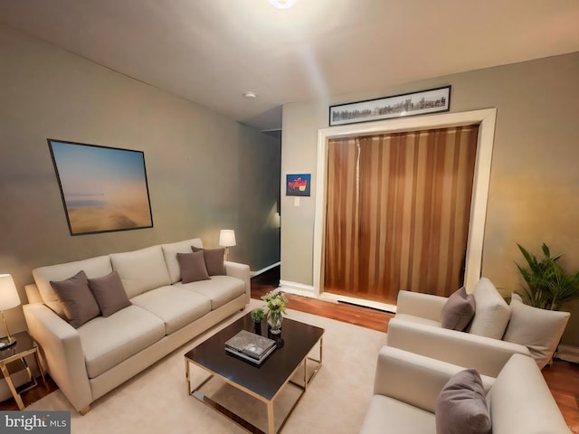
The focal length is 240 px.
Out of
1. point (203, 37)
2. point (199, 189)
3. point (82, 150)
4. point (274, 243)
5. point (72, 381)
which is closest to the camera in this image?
point (72, 381)

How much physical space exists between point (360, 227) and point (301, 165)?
1.22m

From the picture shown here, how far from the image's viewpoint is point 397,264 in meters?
3.16

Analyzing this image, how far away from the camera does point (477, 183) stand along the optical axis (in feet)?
8.32

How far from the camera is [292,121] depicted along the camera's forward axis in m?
3.44

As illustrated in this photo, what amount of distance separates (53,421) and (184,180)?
2.58 m

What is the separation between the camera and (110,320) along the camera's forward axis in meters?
2.01

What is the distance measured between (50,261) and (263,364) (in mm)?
2146

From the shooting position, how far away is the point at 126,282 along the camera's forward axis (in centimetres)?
242

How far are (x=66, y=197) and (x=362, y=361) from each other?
10.3ft

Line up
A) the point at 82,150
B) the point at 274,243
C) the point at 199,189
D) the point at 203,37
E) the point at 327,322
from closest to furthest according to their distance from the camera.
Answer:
1. the point at 203,37
2. the point at 82,150
3. the point at 327,322
4. the point at 199,189
5. the point at 274,243

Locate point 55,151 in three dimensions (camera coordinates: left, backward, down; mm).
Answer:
(2119, -2166, -594)

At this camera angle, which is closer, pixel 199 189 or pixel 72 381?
pixel 72 381

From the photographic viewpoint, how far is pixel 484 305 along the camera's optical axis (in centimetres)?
161

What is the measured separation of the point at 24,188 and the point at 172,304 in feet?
5.13

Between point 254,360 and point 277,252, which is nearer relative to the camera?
point 254,360

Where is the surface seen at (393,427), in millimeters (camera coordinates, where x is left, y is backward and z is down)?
(-484, -1116, 982)

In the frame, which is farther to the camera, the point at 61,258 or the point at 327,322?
the point at 327,322

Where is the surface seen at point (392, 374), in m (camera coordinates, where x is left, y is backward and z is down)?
(-0.56, -1.30, 0.86)

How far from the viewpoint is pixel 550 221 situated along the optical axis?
7.45ft

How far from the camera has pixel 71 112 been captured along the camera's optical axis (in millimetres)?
2246

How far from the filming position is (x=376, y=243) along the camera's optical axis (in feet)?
10.7

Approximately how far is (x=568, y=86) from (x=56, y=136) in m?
4.64
